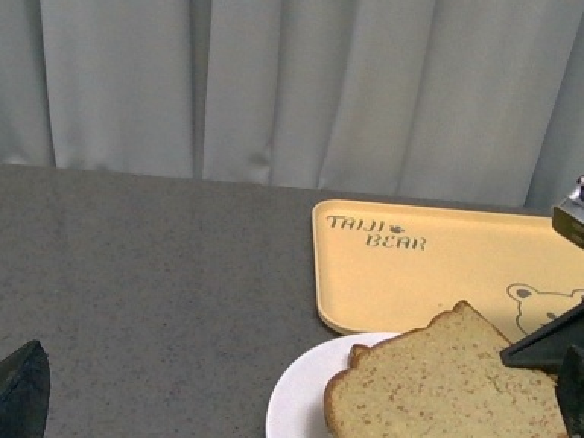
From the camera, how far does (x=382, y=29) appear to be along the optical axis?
0.656m

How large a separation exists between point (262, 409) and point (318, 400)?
0.147 feet

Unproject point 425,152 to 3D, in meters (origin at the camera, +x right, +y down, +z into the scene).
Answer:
(0.158, -0.078, 0.750)

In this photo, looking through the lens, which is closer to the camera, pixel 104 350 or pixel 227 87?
pixel 104 350

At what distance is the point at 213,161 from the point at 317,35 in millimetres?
189

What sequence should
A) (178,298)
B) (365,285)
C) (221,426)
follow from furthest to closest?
(365,285), (178,298), (221,426)

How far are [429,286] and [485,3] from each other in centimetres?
30.2

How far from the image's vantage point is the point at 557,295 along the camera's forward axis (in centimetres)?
61.4

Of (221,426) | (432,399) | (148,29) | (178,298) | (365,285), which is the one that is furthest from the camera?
(148,29)

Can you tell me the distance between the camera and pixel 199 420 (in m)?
0.427

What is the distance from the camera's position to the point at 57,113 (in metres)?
0.713

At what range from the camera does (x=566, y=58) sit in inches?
26.98

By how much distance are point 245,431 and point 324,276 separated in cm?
21.0

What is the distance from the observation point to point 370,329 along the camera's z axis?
536 mm

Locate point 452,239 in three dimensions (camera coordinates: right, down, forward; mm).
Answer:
(176, 24, 687)

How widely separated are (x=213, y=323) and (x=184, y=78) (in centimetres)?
30.5

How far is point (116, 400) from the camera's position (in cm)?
43.3

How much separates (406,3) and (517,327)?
34.0cm

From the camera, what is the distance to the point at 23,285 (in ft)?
1.775

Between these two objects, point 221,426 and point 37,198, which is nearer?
point 221,426

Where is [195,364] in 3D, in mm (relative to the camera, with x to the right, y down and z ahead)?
(-77, 116, 476)

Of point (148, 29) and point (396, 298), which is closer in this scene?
point (396, 298)

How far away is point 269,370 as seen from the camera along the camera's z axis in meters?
0.479
